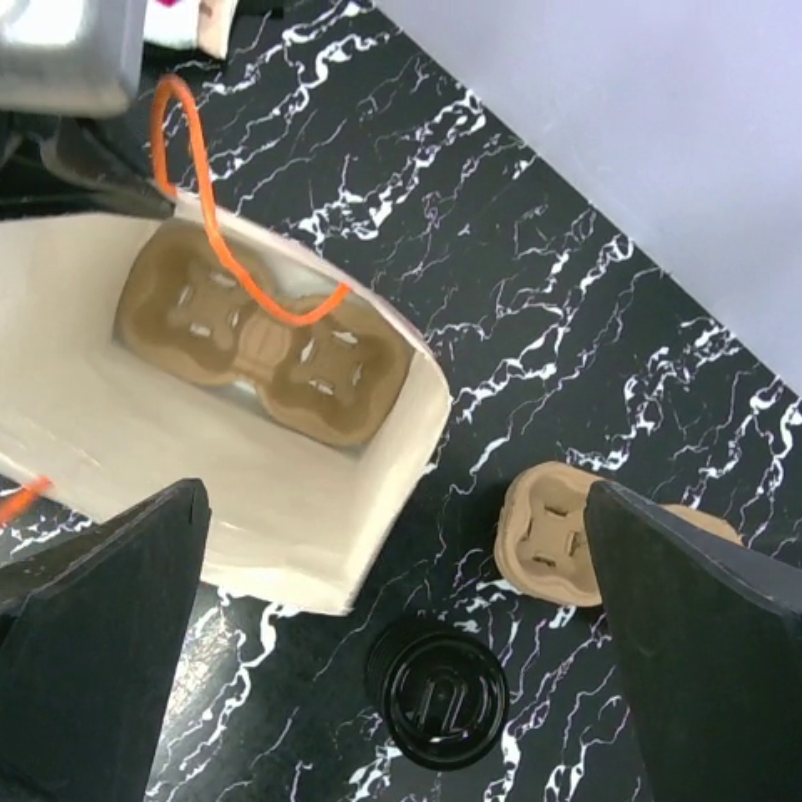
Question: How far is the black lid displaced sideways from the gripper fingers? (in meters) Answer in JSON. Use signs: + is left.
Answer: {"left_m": -0.025}

